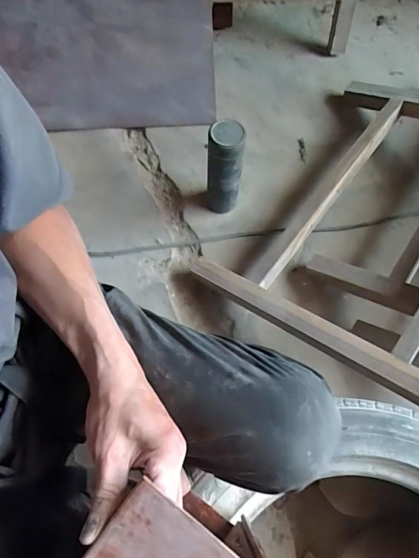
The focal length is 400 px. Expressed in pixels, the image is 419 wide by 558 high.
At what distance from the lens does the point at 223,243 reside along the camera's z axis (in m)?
0.871

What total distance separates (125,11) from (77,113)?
0.255 meters

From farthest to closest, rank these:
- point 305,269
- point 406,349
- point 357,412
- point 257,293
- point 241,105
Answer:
point 241,105
point 305,269
point 257,293
point 406,349
point 357,412

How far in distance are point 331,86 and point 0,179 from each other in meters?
1.018

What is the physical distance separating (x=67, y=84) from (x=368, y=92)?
74.6cm

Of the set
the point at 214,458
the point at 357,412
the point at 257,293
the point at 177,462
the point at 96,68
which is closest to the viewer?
the point at 177,462

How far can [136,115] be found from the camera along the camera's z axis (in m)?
0.987

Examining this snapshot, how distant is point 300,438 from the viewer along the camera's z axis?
0.303m

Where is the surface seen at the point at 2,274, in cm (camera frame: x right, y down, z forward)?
(-16.7, -0.3, 32.1)

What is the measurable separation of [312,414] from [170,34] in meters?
0.947

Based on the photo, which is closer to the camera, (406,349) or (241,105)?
(406,349)

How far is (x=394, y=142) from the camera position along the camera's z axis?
1.034 meters

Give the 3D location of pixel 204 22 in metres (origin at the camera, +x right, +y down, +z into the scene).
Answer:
(-0.011, -0.624, 1.001)

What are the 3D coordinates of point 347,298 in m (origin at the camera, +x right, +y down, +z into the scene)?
(0.293, 0.043, 0.839)

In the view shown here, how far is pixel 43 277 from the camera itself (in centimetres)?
34.2

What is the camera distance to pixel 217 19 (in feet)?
3.612

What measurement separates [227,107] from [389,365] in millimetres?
753

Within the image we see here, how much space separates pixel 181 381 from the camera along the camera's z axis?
0.341 meters

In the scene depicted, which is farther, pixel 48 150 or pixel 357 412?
pixel 357 412

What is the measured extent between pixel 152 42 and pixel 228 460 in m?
0.943

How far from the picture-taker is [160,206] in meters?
0.919

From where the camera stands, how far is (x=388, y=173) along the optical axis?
3.258 ft

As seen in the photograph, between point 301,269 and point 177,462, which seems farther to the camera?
point 301,269
